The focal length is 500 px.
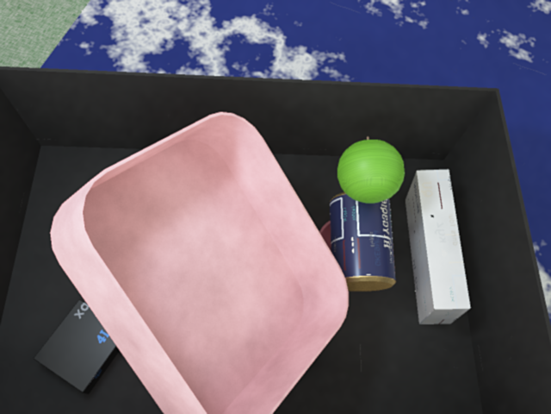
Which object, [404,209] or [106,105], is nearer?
[106,105]

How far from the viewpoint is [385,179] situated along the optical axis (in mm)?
525

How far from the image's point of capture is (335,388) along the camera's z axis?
1.982ft

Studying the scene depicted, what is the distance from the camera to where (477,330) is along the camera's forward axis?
624mm

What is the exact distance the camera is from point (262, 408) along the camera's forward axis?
45.0 cm

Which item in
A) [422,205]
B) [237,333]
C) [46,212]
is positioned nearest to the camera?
[237,333]

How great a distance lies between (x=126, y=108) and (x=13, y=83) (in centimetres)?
13.0

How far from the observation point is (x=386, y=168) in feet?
1.715

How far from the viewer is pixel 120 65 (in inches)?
30.81

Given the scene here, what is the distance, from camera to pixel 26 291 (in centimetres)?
62.8

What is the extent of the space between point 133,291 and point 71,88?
28.1 centimetres

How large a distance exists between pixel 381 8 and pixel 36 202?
0.644m

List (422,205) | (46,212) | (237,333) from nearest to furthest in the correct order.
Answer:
(237,333) < (422,205) < (46,212)

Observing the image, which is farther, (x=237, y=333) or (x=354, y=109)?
(x=354, y=109)

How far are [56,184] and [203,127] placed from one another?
0.968 ft

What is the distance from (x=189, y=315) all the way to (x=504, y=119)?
16.44 inches

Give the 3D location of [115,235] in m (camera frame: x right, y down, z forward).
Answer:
(-0.149, 0.026, 0.462)

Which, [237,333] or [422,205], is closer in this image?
[237,333]

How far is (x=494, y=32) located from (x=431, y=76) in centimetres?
16.0

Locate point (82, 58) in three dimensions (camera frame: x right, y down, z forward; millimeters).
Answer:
(-305, -235, 784)

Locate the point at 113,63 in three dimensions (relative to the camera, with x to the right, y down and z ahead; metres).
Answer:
(-0.256, -0.226, 0.784)

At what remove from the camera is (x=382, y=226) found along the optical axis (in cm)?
58.0

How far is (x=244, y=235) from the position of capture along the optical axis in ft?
1.827
